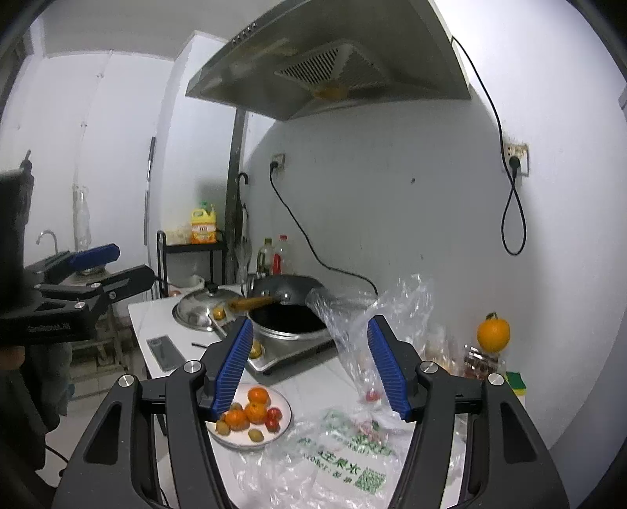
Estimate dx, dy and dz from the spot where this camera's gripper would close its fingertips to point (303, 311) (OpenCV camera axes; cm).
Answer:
(-2.2, 13.2, 59.0)

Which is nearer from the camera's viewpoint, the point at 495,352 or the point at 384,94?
the point at 495,352

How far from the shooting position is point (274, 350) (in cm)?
54.4

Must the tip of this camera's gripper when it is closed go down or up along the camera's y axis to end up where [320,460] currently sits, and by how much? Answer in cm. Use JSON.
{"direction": "down", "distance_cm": 32.5}

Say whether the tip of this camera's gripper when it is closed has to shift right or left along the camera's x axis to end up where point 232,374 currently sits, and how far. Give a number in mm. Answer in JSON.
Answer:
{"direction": "left", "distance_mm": 29}

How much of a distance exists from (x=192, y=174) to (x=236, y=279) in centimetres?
66.8

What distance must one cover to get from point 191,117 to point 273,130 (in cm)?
51.4

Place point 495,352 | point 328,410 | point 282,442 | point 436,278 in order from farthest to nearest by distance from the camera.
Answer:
point 436,278, point 495,352, point 328,410, point 282,442

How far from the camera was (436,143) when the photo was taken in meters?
0.628

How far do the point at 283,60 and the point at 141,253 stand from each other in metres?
1.460

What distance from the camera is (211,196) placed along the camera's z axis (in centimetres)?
130.6

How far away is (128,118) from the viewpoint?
1.159m

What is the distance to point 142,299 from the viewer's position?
1.396 m

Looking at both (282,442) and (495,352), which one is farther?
(495,352)

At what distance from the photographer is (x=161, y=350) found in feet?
1.800

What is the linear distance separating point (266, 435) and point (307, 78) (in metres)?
0.986

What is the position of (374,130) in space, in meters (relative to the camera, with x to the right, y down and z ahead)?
(0.237, -0.460, 0.773)

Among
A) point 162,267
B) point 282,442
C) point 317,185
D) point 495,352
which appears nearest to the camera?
point 282,442

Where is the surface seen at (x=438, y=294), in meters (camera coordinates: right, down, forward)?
(0.399, 0.118, 0.666)

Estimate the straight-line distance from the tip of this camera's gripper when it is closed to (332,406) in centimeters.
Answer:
39.5

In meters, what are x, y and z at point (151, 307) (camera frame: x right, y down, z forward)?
(-0.637, 0.207, 0.800)

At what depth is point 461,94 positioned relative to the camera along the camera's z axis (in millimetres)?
504

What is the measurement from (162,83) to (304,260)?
174.1 cm

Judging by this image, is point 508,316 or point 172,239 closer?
point 508,316

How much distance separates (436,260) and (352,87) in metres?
0.646

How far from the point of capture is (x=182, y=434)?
0.140 ft

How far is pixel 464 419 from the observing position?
12.29 inches
